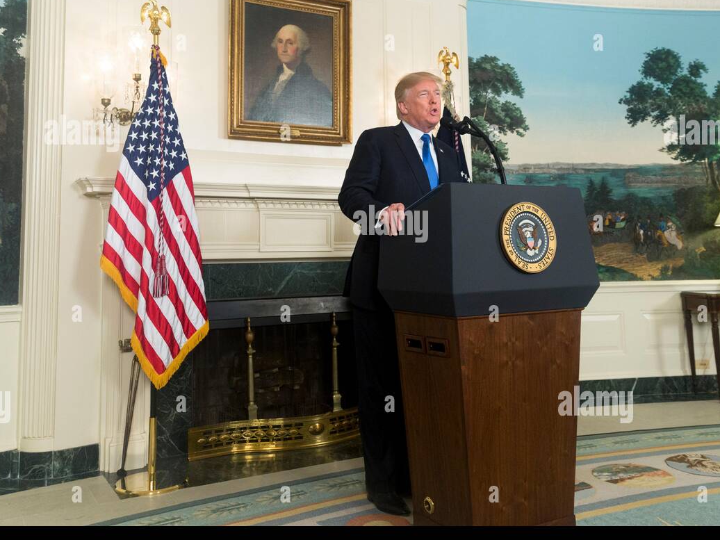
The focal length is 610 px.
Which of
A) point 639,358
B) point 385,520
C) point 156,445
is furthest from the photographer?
point 639,358

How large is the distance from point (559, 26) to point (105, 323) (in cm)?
478

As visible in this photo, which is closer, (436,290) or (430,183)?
(436,290)

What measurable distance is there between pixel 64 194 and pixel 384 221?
247 centimetres

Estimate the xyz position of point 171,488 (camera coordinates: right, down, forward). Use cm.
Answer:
(-101, 117, 333)

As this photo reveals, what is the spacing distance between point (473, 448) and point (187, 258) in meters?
2.21

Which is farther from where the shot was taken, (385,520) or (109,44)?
(109,44)

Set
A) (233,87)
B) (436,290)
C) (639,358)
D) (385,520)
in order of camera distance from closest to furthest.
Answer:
(436,290) → (385,520) → (233,87) → (639,358)

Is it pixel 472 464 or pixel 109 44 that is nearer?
pixel 472 464

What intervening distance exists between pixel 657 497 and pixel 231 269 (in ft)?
9.52

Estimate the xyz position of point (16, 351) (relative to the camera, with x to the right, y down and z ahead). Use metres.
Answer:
(-2.05, 0.48, 3.75)

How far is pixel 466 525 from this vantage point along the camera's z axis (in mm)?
1985

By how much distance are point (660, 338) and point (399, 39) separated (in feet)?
12.0

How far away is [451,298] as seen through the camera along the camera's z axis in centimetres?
185

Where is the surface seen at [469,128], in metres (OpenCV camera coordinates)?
(0.40, -0.52, 2.19)

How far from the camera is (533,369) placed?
6.70 feet

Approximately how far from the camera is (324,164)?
4624mm

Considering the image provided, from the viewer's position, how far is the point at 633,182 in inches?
223

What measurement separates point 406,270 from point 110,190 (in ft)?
7.70

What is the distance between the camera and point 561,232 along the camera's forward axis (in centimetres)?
208

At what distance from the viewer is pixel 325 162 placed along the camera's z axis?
15.2ft

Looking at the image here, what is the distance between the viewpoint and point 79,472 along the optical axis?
3.71 m

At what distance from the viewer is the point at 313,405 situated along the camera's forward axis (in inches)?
178
